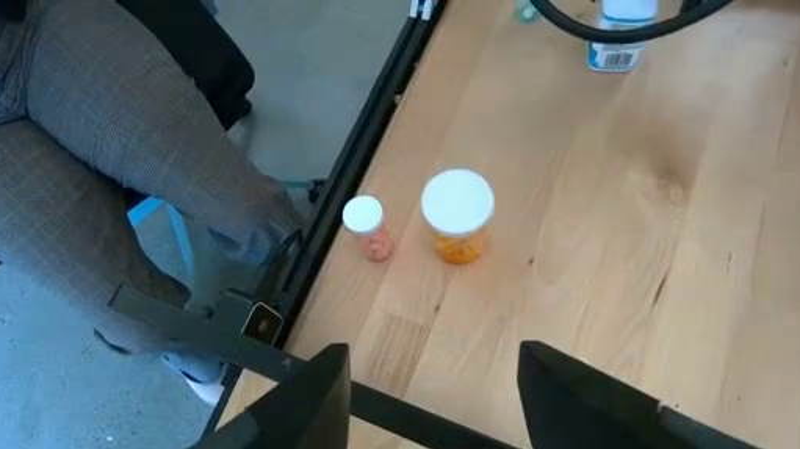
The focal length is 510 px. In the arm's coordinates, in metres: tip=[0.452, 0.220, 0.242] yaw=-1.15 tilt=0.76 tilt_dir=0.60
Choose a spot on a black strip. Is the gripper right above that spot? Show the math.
Black strip: at (410, 423)
Spot straight below the gripper: (473, 447)
Error right in the image ≈ -0.016 m
Error up in the image ≈ -0.004 m
Image right, in the arm's axes = (cos(yaw), sin(yaw)) = (cos(-1.15), sin(-1.15)) = (0.408, -0.913)
Image up, in the arm's axes = (-sin(yaw), cos(yaw)) = (0.913, 0.408)
Move = error right × image right + error up × image up = -0.016 × (0.408, -0.913) + (-0.004) × (0.913, 0.408) = (-0.010, 0.013) m
Goal = tip + move = (0.452, 0.220) + (-0.010, 0.013) = (0.442, 0.233) m
Distance to move = √((-0.010)² + 0.013²) = 0.016 m
Lined up (within 0.02 m)? 0.016 < 0.02, so yes
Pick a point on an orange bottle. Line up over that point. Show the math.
Orange bottle: at (457, 211)
Spot straight below the gripper: (473, 447)
Error right in the image ≈ -0.001 m
Error up in the image ≈ 0.134 m
Image right, in the arm's axes = (cos(yaw), sin(yaw)) = (cos(-1.15), sin(-1.15)) = (0.408, -0.913)
Image up, in the arm's axes = (-sin(yaw), cos(yaw)) = (0.913, 0.408)
Move = error right × image right + error up × image up = -0.001 × (0.408, -0.913) + 0.134 × (0.913, 0.408) = (0.122, 0.056) m
Goal = tip + move = (0.452, 0.220) + (0.122, 0.056) = (0.574, 0.276) m
Distance to move = √(0.122² + 0.056²) = 0.134 m
Lined up before moving (within 0.02 m)? 0.134 ≥ 0.02, so no
